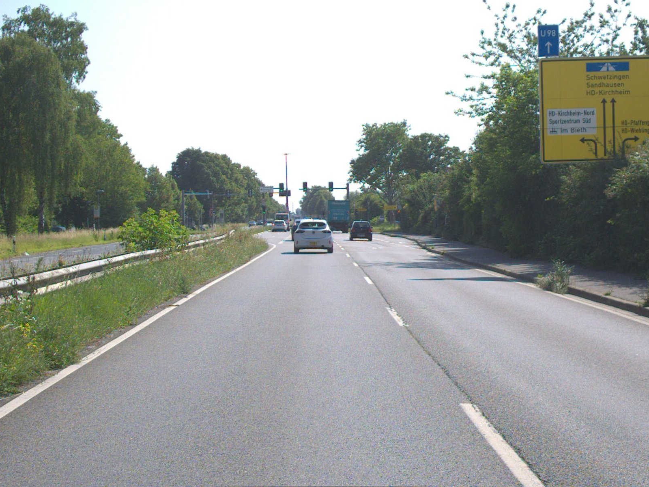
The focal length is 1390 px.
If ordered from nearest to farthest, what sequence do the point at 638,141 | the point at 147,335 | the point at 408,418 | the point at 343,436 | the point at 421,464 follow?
the point at 421,464
the point at 343,436
the point at 408,418
the point at 147,335
the point at 638,141

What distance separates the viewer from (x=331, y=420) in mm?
10435

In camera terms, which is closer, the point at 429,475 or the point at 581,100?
the point at 429,475

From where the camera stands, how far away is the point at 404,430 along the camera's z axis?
9.98 m

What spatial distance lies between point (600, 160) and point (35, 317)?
28.6 m

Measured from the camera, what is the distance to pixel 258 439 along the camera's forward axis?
9624 millimetres

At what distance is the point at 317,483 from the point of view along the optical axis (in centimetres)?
807

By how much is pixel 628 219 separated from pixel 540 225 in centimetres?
1318

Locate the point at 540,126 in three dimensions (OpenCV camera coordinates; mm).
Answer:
(7431, -4018, 47820)

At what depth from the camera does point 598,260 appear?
36.7 metres

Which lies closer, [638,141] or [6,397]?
[6,397]

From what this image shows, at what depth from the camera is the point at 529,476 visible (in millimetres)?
8325

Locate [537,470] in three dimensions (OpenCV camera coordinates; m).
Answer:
(1.31, 1.38, 8.54)

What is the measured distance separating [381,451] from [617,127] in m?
31.9

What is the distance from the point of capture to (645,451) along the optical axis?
30.3 feet

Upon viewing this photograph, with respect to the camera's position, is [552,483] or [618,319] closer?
[552,483]

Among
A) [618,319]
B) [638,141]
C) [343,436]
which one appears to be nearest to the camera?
[343,436]

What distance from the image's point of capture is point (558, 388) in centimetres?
1270

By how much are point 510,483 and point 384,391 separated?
4271 mm

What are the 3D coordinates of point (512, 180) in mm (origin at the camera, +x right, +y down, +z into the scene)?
(6751, -2245, 49831)

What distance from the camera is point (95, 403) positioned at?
11294 mm

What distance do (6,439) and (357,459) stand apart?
2483 millimetres

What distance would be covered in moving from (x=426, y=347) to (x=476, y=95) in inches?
1523
